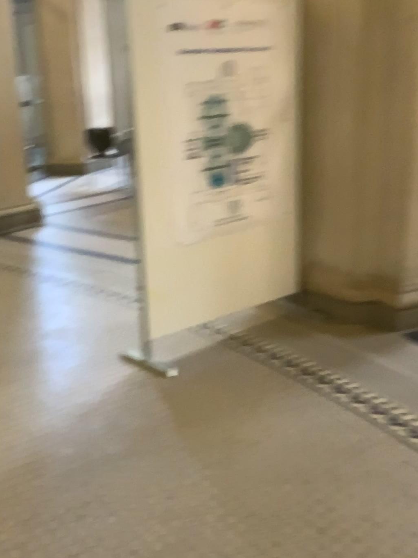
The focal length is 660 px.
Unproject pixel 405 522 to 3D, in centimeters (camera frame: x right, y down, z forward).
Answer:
(68, 84, 229)

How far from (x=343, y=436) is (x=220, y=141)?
170 cm

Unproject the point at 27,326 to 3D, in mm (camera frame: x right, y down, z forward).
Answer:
(-1158, 301, 4197)

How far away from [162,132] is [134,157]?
0.20 metres

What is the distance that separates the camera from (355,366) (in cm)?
353

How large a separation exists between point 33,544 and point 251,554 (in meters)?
0.74

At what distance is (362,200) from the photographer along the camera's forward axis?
13.1 ft

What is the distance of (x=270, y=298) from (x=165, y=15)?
1805 mm

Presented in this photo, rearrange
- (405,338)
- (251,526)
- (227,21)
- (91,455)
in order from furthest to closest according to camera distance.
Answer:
(405,338) → (227,21) → (91,455) → (251,526)

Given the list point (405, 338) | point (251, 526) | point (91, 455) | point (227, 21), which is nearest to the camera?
point (251, 526)

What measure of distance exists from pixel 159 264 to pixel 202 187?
49 centimetres

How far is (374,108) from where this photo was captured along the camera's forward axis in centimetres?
383

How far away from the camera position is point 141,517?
7.76 feet

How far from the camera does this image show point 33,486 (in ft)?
8.39

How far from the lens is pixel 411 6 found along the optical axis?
3.58 m

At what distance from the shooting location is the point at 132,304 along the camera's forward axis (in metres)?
4.53

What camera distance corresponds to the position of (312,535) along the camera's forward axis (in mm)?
2246

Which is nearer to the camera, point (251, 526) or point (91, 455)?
point (251, 526)

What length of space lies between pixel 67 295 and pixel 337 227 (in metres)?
1.99

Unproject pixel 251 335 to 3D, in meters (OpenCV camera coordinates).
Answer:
(0.26, 0.34, 3.96)

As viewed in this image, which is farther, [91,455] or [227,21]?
[227,21]

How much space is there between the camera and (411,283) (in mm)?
3986
